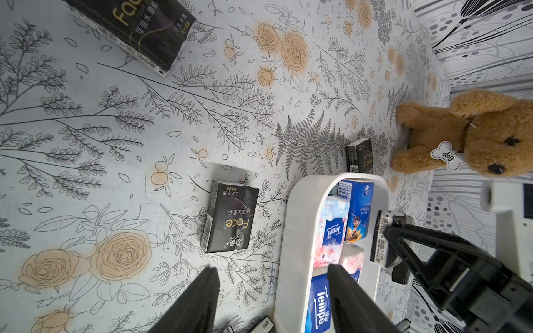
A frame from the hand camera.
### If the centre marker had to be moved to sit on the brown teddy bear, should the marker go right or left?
right

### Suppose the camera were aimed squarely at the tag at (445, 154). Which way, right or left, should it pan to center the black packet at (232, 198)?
left

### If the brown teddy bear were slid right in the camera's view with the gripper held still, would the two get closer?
no

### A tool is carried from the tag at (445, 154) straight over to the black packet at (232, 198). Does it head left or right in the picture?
left

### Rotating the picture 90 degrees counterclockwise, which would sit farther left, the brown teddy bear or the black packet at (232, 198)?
the brown teddy bear

